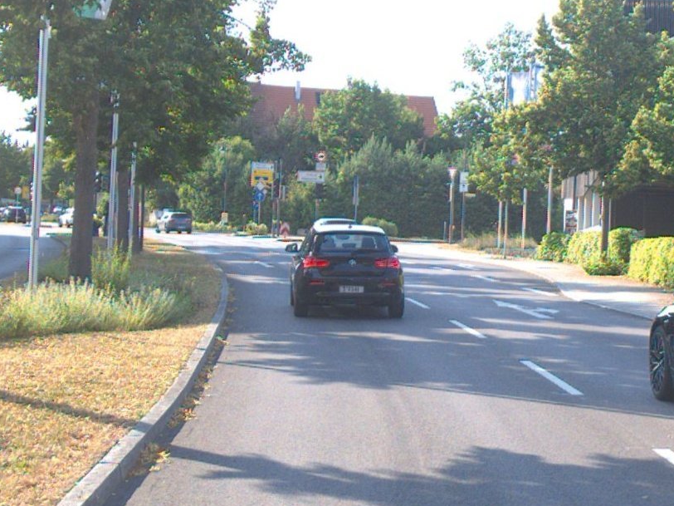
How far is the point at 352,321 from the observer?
812 inches

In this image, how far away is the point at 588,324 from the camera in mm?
20455

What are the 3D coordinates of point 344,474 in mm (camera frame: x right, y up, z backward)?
(47, -1285, -8198)

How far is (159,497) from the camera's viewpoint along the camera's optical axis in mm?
7635

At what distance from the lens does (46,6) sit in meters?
9.82

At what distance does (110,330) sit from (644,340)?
23.5 feet

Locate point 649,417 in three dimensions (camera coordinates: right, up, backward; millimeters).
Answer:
(2523, -1269, -10736)

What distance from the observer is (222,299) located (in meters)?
23.7

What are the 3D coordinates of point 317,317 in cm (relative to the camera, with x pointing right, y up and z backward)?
(-31, -98, -2140)

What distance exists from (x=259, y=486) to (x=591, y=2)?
32035 mm

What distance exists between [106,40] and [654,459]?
14.7 m

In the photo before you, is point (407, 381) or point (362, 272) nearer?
point (407, 381)

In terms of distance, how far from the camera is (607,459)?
880 cm

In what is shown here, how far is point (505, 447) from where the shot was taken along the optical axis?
932cm

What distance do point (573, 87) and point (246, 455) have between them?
30.5 m

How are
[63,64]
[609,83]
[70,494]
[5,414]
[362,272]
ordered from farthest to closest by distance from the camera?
[609,83], [362,272], [63,64], [5,414], [70,494]

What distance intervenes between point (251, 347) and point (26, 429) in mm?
7438

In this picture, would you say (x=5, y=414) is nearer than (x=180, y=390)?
Yes

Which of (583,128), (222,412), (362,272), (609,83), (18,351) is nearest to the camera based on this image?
(222,412)

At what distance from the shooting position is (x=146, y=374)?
40.8 feet

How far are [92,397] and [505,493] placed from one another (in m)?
4.34

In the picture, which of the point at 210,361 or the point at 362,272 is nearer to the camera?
the point at 210,361

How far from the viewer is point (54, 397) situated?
10737mm
